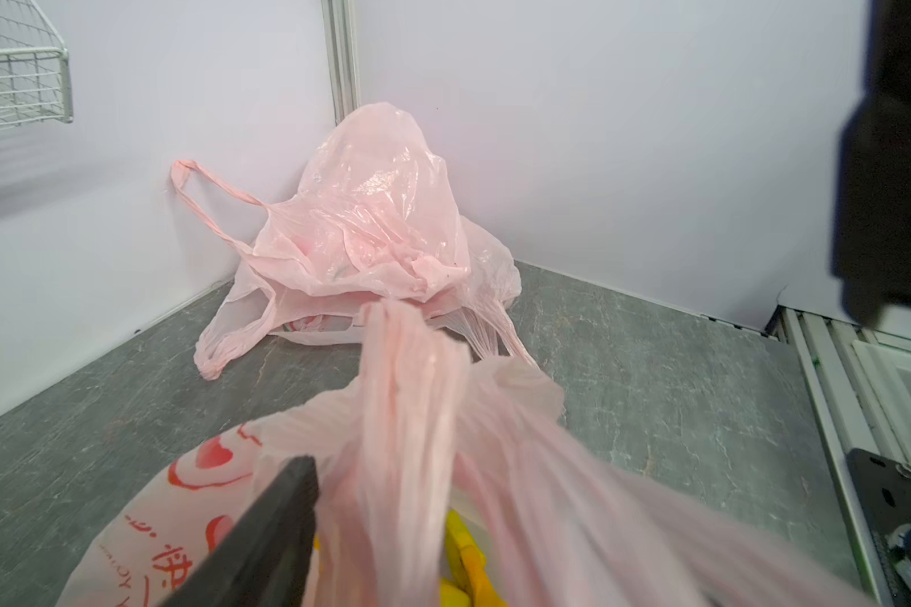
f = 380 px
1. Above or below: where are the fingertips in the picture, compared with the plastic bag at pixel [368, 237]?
Below
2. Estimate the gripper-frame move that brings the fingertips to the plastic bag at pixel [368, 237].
Left: 0.082 meters, down: 0.125 meters, forward: 0.423 meters
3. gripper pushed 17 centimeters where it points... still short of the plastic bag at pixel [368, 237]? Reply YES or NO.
YES
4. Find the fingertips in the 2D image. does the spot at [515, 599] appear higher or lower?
Lower
